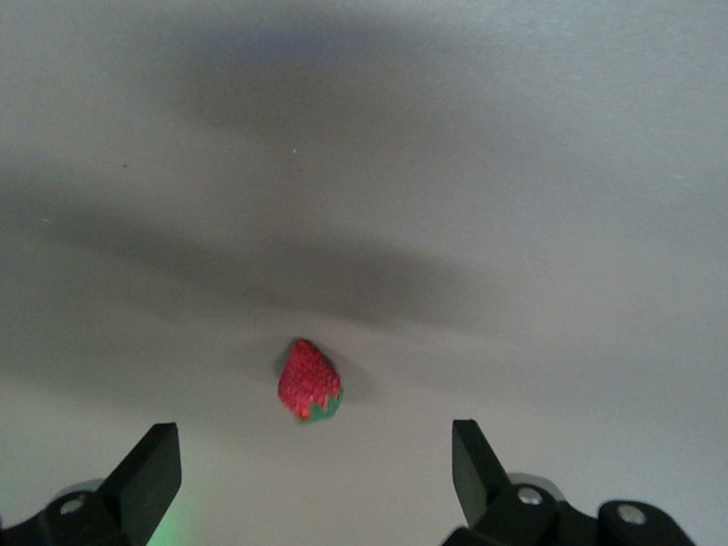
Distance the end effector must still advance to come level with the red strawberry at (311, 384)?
2.4 inches

